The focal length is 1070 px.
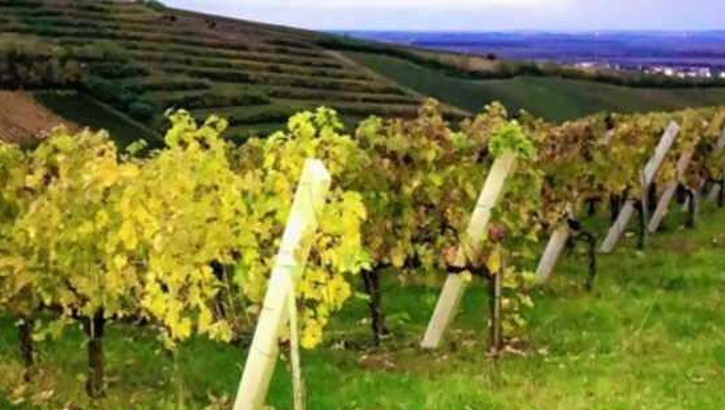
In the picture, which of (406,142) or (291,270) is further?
(406,142)

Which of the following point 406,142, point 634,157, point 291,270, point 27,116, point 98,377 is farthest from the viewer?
point 27,116

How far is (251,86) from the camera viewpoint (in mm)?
66399

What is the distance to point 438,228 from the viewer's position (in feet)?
40.9

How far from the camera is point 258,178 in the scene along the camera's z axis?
9.79m

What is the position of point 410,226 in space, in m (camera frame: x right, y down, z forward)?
(0.56, 0.25, 12.36)

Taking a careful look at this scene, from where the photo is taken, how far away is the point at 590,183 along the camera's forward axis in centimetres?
1850

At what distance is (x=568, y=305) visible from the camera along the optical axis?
14.5 m

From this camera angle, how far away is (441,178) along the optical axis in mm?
12086

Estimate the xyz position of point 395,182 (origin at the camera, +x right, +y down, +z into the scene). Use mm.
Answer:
(379, -264, 12474)

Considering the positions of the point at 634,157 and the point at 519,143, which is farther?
the point at 634,157

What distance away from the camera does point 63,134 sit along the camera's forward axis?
1023 centimetres

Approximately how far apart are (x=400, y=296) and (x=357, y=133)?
3.73m

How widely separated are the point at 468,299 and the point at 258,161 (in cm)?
390

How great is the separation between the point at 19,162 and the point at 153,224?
2519mm

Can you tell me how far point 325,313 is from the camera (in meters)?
8.69

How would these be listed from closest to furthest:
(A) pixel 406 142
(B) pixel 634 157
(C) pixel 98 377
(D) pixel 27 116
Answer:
(C) pixel 98 377 < (A) pixel 406 142 < (B) pixel 634 157 < (D) pixel 27 116

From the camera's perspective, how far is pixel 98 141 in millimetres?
9901

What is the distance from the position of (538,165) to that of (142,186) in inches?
338

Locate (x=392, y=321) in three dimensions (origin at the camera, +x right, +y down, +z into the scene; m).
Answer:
(0.40, 1.55, 14.21)

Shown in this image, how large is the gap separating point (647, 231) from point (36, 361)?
1236 centimetres

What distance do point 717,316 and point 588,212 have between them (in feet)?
42.3

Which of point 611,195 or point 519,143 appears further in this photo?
point 611,195
